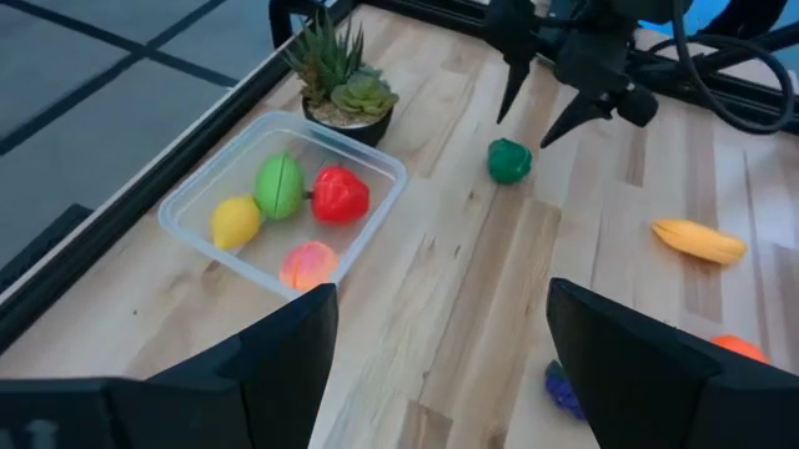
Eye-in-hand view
Prompt: If the lemon were knocked straight sideways toward the farther of the photo's left and right edges, which edge would it head for, right or left? Format: JSON
Response: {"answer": "right"}

Prompt: If the green fruit @ (279, 180) were shoved to the left across the picture, would it head toward the middle or the edge? Format: JSON
Response: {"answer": "the edge"}

Prompt: When the lemon is dragged toward the photo's centre, which side of it trails, right or left? Format: JSON
Response: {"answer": "left"}

